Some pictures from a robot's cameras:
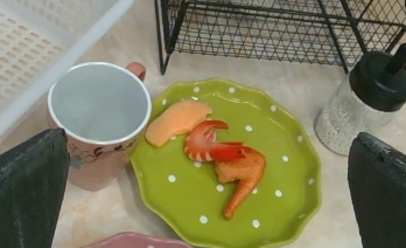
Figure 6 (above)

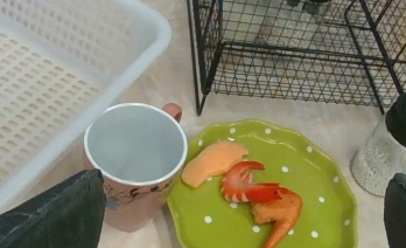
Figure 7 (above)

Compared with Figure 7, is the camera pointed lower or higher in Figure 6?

Lower.

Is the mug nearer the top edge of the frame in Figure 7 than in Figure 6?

No.

